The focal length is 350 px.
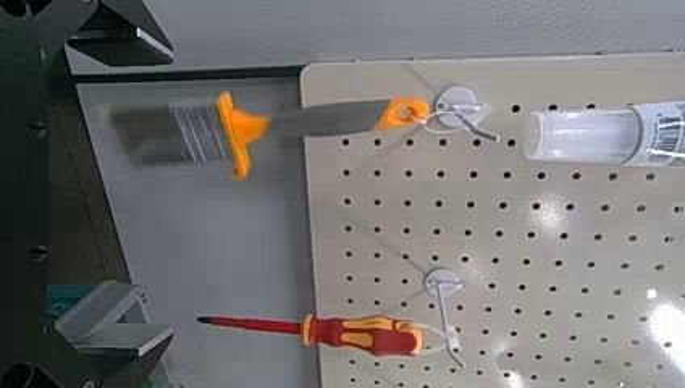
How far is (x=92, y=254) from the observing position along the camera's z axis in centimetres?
41.0

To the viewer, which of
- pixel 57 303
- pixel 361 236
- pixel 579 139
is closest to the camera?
pixel 579 139

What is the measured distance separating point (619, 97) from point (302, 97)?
0.258m

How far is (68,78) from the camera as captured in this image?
0.352 meters

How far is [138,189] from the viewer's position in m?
0.410

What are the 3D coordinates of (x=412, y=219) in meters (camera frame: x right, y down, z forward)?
(0.065, 0.020, 0.338)

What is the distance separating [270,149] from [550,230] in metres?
0.281

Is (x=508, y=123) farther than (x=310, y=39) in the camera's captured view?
No

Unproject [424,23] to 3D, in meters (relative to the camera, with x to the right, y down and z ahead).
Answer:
(0.069, -0.152, 0.304)

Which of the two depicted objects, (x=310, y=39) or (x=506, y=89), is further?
(x=310, y=39)

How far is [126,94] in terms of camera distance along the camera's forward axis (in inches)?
14.44

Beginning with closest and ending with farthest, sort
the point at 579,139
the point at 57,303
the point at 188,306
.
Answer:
1. the point at 579,139
2. the point at 57,303
3. the point at 188,306

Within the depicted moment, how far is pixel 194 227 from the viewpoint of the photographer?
1.361 feet

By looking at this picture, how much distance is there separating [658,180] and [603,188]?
0.136ft

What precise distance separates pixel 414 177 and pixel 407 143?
0.032 m

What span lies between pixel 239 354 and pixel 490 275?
0.344 meters

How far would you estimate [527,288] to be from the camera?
0.346 metres

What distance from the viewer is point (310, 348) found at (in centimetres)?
45.4

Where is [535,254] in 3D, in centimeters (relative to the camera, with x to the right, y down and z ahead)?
(18.2, 5.4, 33.2)

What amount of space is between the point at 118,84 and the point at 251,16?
0.538 ft

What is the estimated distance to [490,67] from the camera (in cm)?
28.4

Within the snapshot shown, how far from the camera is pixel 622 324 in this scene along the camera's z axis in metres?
0.345

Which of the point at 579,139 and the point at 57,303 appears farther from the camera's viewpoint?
the point at 57,303
